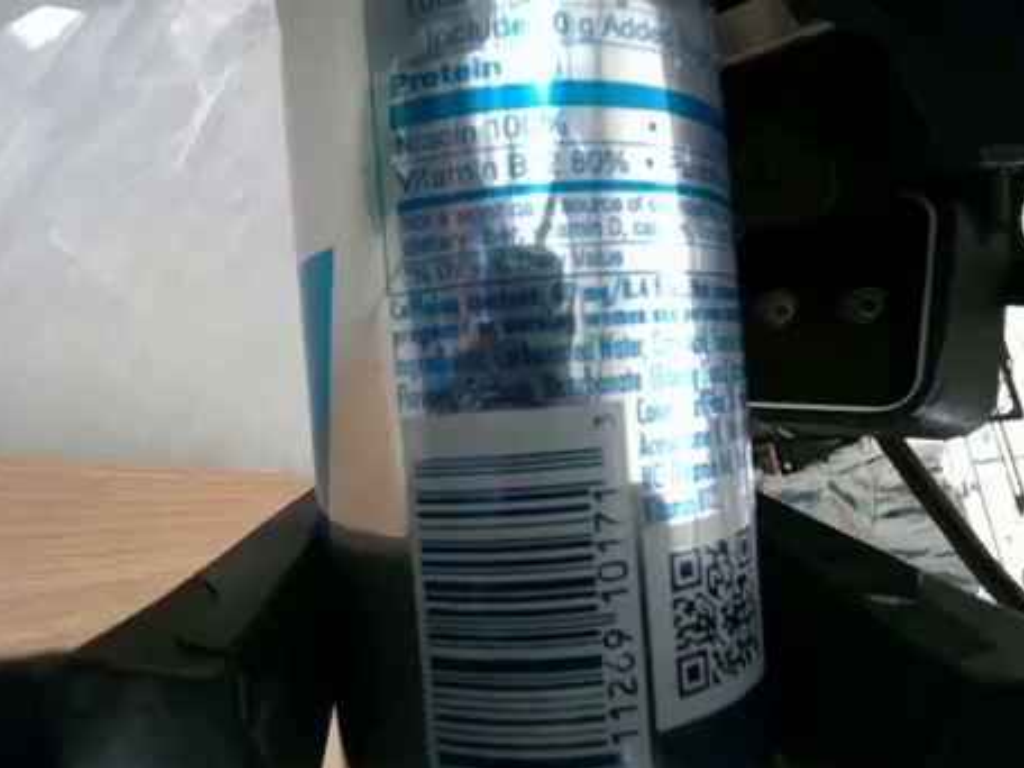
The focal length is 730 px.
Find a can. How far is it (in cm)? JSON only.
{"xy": [510, 142], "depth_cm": 6.7}
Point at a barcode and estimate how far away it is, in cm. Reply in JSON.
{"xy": [531, 593], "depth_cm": 6.7}
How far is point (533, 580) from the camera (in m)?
0.067
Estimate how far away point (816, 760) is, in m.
0.073
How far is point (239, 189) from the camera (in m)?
0.375
